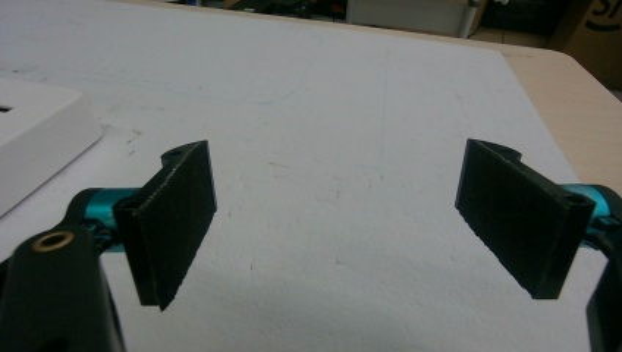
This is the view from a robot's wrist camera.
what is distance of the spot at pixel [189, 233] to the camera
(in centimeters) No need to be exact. 9cm.
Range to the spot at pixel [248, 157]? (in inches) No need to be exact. 8in.
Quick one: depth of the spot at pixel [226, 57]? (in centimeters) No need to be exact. 30cm.
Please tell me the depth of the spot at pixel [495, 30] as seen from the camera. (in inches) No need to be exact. 84in.
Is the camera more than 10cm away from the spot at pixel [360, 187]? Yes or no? Yes.
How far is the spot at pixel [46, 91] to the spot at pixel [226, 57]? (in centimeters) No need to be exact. 16cm.
